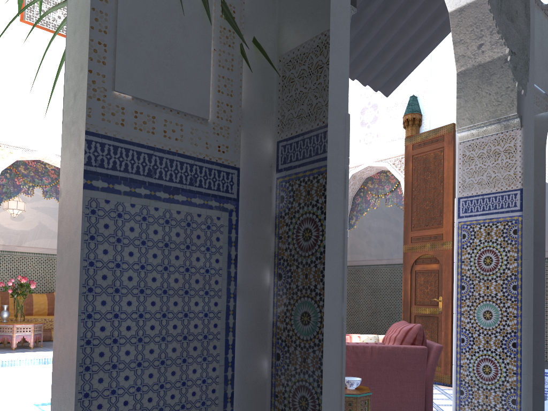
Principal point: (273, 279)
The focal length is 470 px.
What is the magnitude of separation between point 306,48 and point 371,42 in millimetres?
1501

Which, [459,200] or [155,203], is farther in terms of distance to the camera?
[459,200]

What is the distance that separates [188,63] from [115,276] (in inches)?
22.7

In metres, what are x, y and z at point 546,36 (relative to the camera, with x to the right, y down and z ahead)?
(1.63, -1.45, 2.80)

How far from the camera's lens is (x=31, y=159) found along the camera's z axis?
5.38 metres

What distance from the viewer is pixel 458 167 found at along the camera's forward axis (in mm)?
2111

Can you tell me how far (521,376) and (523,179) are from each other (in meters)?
0.79

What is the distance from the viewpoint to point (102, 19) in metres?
1.06

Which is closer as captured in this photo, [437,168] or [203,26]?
[203,26]

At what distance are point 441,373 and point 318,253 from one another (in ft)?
12.0

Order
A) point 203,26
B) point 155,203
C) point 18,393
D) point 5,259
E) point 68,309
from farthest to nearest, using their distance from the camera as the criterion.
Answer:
point 5,259 > point 18,393 > point 203,26 > point 155,203 > point 68,309

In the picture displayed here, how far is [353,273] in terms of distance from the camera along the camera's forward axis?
8.42 metres

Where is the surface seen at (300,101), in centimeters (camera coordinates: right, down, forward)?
(8, -51, 133)

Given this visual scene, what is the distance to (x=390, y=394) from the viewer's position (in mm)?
3011

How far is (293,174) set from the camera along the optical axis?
4.39ft

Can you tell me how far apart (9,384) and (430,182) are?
436 cm

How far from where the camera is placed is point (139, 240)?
1.11m

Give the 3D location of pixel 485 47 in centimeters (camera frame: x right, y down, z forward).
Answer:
(90, -98, 199)

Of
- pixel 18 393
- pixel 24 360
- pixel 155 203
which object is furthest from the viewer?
pixel 24 360

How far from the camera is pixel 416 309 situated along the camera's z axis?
4747mm

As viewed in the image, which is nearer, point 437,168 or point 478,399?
point 478,399

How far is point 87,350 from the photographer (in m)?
1.03

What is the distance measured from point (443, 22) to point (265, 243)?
2.07 m
